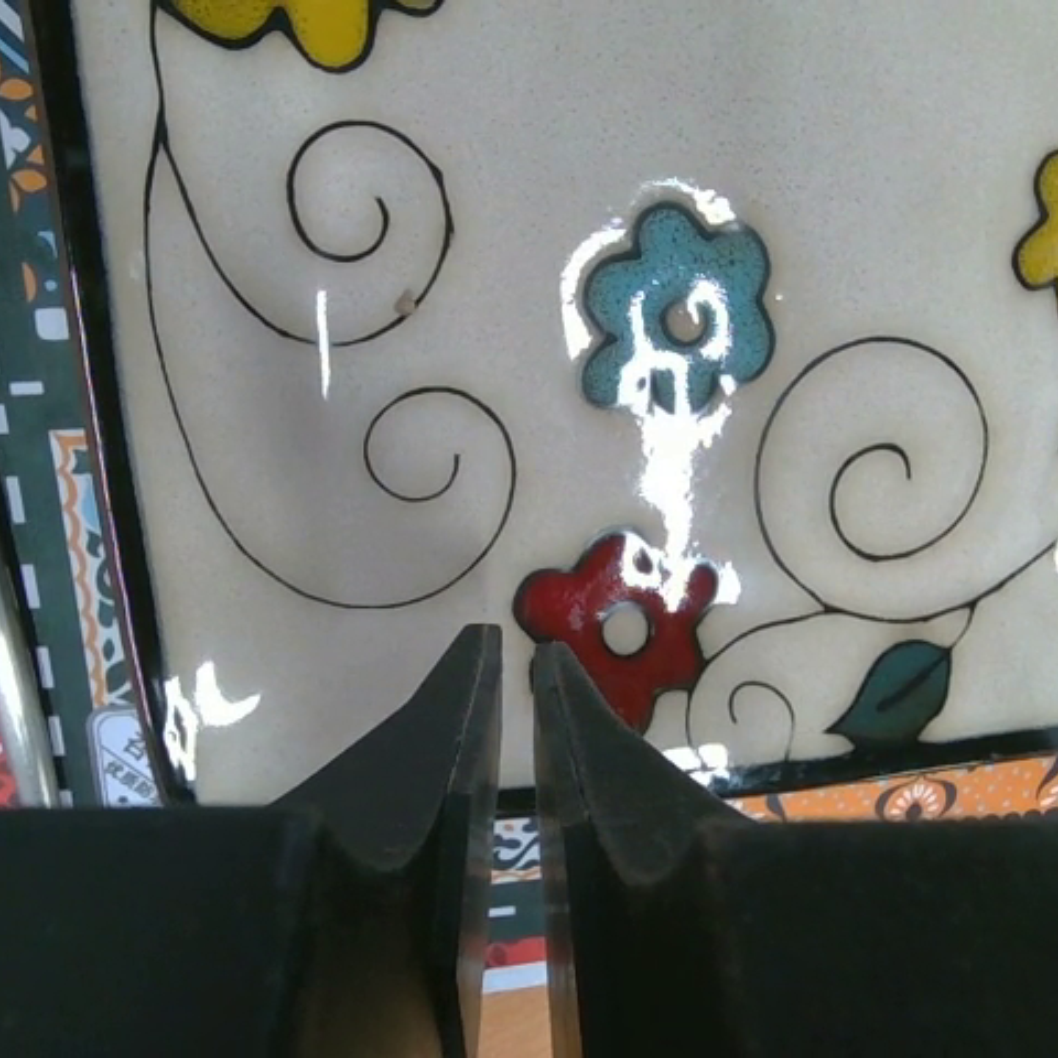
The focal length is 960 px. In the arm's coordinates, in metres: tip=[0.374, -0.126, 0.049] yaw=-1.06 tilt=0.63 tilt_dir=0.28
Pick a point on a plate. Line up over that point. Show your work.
Plate: at (697, 340)
Spot straight below the gripper: (493, 605)
Offset right in the image ≈ 0.035 m
Offset up in the image ≈ 0.047 m
Image right, in the arm's axes = (cos(yaw), sin(yaw)) = (cos(-1.06), sin(-1.06)) = (0.489, -0.872)
Image up, in the arm's axes = (-sin(yaw), cos(yaw)) = (0.872, 0.489)
Move = offset right × image right + offset up × image up = 0.035 × (0.489, -0.872) + 0.047 × (0.872, 0.489) = (0.058, -0.008) m
Goal = tip + move = (0.374, -0.126) + (0.058, -0.008) = (0.432, -0.134) m
Distance to move = √(0.058² + (-0.008)²) = 0.059 m
Lined up already (within 0.02 m)? 0.059 ≥ 0.02, so no
